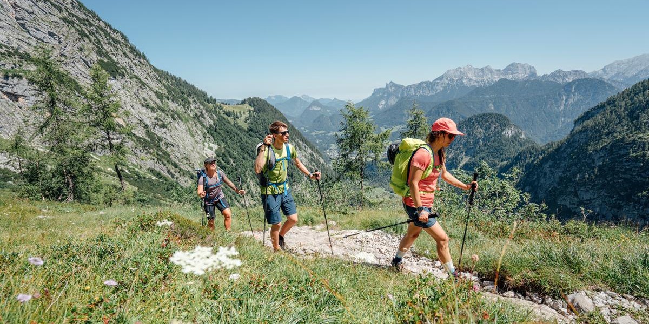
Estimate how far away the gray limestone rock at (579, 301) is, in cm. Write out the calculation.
Endpoints: (574, 293), (590, 311)
Physical span ≈ 29.4 cm
Span in pixels = sqrt((590 - 574)^2 + (311 - 293)^2) = 24 px
Focal length ≈ 270 px
Distance from the camera = focal length * physical span / span in pixels = 270 * 29.4 / 24 = 330.8 cm
